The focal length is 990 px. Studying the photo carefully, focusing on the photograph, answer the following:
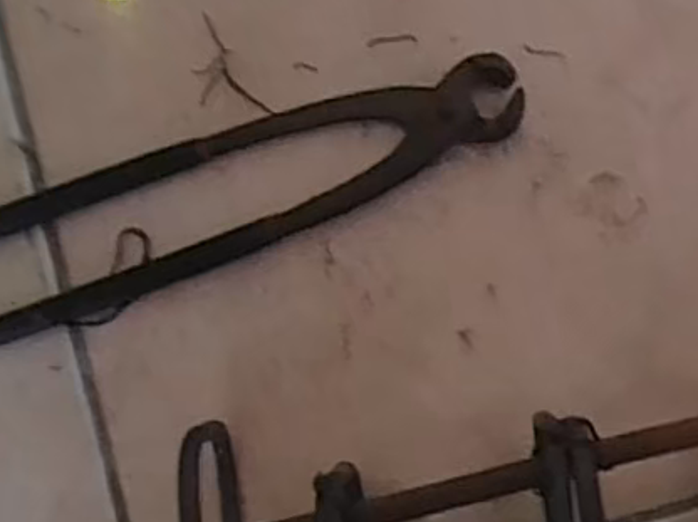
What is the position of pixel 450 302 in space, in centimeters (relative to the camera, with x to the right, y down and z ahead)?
(3.8, 1.6, 37.2)

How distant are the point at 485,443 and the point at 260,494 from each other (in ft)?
0.280

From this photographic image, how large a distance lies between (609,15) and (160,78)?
0.173m

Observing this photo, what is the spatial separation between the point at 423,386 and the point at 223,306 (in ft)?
0.265

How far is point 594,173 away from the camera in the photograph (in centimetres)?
37.6

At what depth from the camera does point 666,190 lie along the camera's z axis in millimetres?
374

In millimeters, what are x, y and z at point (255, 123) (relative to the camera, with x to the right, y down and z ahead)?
(-35, -52, 378)

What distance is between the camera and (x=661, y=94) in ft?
1.233

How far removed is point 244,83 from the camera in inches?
14.95

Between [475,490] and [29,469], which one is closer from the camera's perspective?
[475,490]

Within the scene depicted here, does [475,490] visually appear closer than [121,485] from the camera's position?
Yes

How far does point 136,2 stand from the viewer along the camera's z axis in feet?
1.252

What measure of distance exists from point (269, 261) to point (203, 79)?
74 millimetres

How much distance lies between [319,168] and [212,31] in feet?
0.222

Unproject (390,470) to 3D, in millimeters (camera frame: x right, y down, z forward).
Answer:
(15, 77, 364)

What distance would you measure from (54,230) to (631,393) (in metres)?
0.225

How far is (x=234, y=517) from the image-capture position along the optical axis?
0.367m

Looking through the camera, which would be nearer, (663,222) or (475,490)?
(475,490)

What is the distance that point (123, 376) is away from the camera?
1.227ft

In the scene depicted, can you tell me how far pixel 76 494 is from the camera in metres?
0.372

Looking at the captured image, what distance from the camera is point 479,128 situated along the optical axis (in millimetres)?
370
